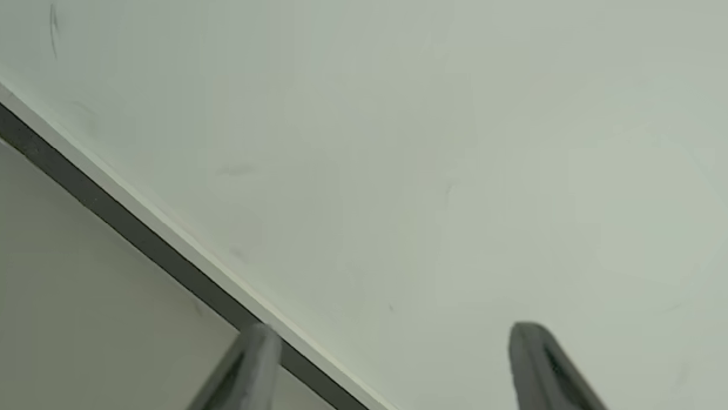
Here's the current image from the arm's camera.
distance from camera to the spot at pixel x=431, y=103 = 68.6 centimeters
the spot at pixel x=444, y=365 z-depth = 81.6 centimeters
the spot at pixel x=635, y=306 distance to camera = 73.9 centimeters
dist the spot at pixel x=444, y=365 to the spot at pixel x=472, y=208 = 24.9 centimeters
